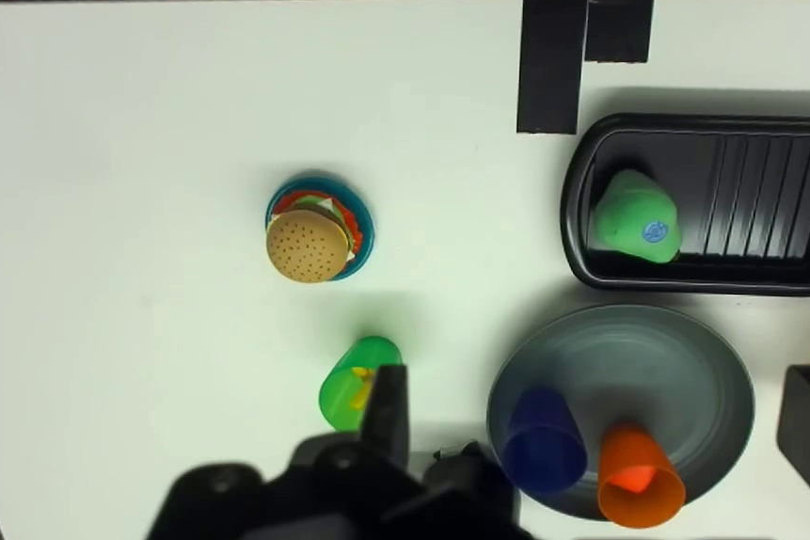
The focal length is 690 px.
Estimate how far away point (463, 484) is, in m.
0.70
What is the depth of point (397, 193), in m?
0.61
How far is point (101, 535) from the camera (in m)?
0.84
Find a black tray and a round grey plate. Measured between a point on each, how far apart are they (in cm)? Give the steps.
Black tray: pixel (770, 179), depth ≈ 58.0 cm
Round grey plate: pixel (637, 362), depth ≈ 67.1 cm
Gap across the image ≈ 18.5 cm
Depth gap = 67.1 - 58.0 = 9.1 cm
Straight-line distance = sqrt(gap across the image^2 + depth gap^2) = sqrt(18.5^2 + 9.1^2) = 20.6 cm
